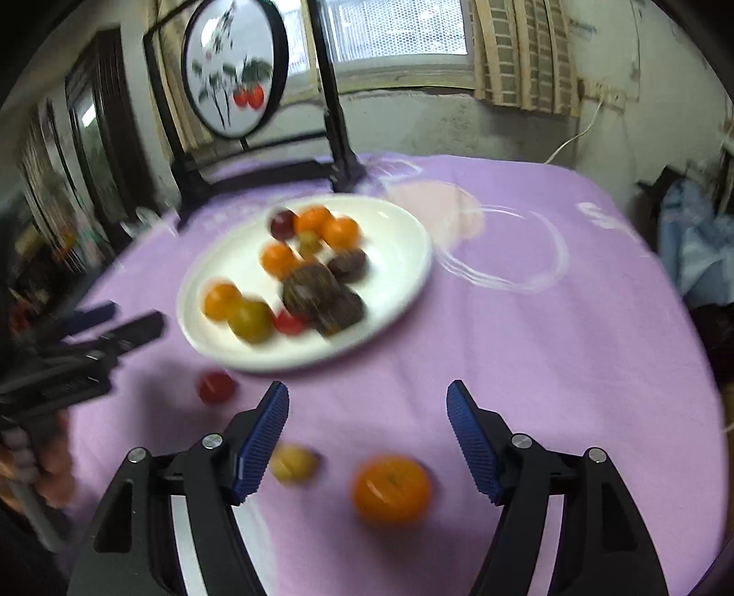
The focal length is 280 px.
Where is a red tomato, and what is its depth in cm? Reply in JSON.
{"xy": [286, 323], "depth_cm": 20.7}
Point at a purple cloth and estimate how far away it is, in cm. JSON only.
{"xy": [564, 328], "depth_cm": 18.8}
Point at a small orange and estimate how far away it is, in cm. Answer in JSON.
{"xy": [391, 491], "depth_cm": 11.8}
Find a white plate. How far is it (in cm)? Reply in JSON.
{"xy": [396, 243], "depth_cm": 28.0}
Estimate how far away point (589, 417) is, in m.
0.138
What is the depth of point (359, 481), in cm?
12.9
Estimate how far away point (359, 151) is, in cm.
93.8
